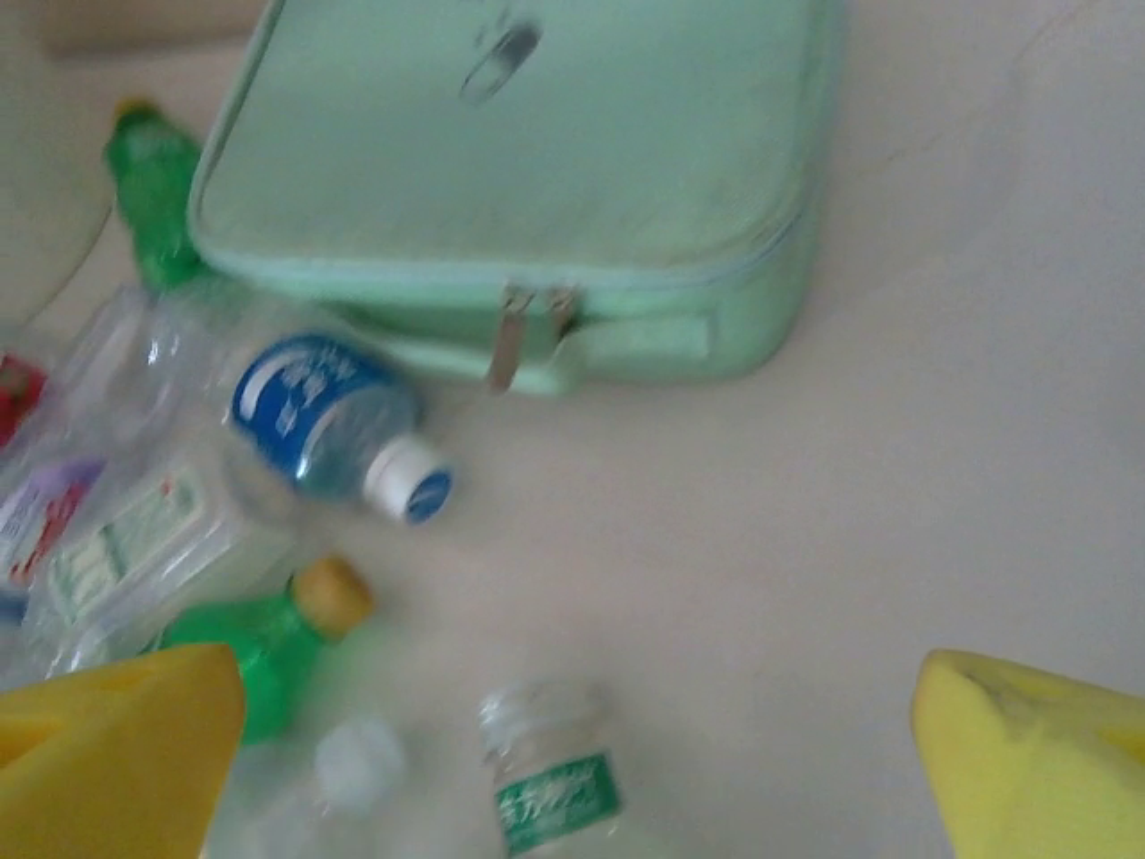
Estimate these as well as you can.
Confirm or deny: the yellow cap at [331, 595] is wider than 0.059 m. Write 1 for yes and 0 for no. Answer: 0
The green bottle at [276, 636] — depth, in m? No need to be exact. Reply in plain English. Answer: I'd estimate 0.26 m.
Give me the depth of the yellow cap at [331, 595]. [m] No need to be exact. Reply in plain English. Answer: Roughly 0.26 m.
